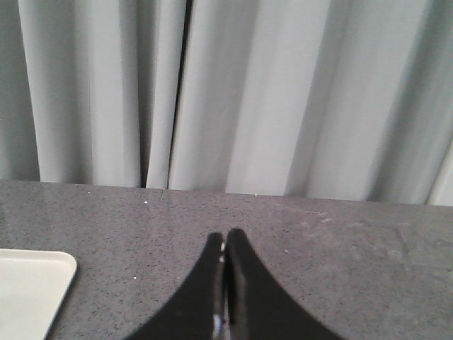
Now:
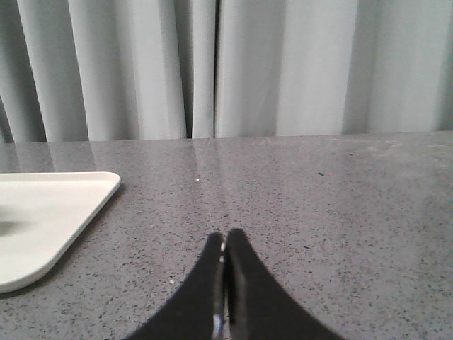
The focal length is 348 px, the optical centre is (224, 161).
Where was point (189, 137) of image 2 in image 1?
[143, 186]
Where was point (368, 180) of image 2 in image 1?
[296, 273]
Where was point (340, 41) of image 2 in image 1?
[291, 121]
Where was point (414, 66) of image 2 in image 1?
[350, 146]
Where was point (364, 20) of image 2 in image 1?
[313, 106]
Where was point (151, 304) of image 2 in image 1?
out of view
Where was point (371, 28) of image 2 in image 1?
[319, 111]
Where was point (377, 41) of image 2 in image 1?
[323, 120]
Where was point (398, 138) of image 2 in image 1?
[328, 209]
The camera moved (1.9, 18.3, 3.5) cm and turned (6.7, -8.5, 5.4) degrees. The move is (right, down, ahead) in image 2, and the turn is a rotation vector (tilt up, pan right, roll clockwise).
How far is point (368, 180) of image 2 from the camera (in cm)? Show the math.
In image 1: (296, 273)
Lens distortion: small
Without the rotation = (296, 273) rotated by (-6.7, 8.5, -5.4) degrees = (370, 316)
Parallax in y = 316 - 180 = 136 px
Pixels from centre = 316 - 161 = 155 px
Depth = (focal length · move down - pixels from centre · move ahead) / parallax = (348 · 18.3 - 155 · 3.5) / 136 = (6368.4 - 542.5) / 136 = 5825.9 / 136 = 42.8 cm
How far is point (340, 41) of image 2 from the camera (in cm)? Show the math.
In image 1: (291, 121)
Lens distortion: small
Without the rotation = (291, 121) rotated by (-6.7, 8.5, -5.4) degrees = (343, 152)
Parallax in y = 152 - 41 = 111 px
Pixels from centre = 152 - 161 = -9 px
Depth = (focal length · move down - pixels from centre · move ahead) / parallax = (348 · 18.3 - (-9) · 3.5) / 111 = (6368.4 - (-31.5)) / 111 = 6399.9 / 111 = 57.7 cm
